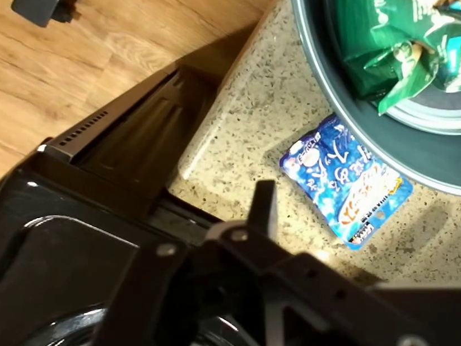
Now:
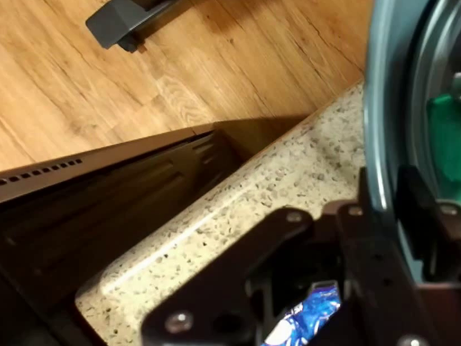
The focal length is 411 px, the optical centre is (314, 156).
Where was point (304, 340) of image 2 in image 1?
[329, 155]
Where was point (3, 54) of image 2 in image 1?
out of view
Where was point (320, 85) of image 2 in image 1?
out of view
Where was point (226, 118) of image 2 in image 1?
[184, 52]
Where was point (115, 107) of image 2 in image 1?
[78, 81]
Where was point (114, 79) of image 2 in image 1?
[64, 54]
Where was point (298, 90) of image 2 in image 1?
[239, 1]
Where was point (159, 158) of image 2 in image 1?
[155, 98]
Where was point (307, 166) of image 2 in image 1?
[288, 38]
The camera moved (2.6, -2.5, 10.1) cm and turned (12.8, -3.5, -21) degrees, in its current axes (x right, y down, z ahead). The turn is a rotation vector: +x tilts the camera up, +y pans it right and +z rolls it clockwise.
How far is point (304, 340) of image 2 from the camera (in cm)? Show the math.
In image 1: (329, 155)
Lens distortion: small
Corrected for the turn = (329, 155) rotated by (-12.8, 3.5, 21) degrees = (337, 257)
Disparity in y = 257 - 340 = -83 px
Pixels from centre = 257 - 156 = 101 px
Depth = (focal length * move down - pixels from centre * move ahead) / disparity = (411 * (-2.5) - 101 * 10.1) / (-83) = (-1027.5 - 1020.1) / (-83) = -2047.6 / (-83) = 24.7 cm
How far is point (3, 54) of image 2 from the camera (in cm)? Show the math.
In image 1: out of view, so can't triangulate
Depth: about 104.0 cm
